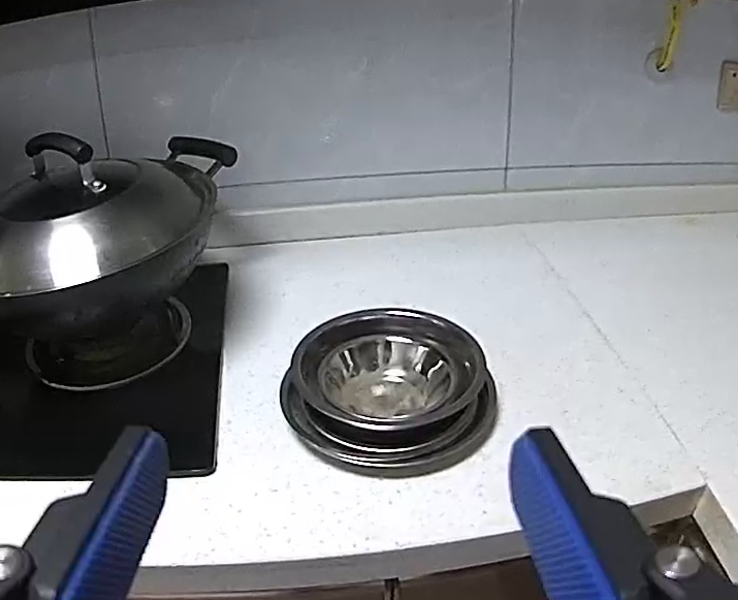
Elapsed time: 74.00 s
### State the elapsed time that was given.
The elapsed time given is 74.00 s.

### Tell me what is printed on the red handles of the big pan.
The pan's handles are black, not red, and no print is visible on them.

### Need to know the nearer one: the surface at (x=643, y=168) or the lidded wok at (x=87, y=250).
It's the lidded wok at (x=87, y=250).

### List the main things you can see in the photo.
Lidded wok, stove, metal bowls, wall outlet, yellow hose, gripper fingers

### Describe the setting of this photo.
It is a kitchen with a white speckled countertop against a grey tiled wall.

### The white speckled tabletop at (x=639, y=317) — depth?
Roughly 0.740 meters.

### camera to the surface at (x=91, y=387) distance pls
About 0.624 meters.

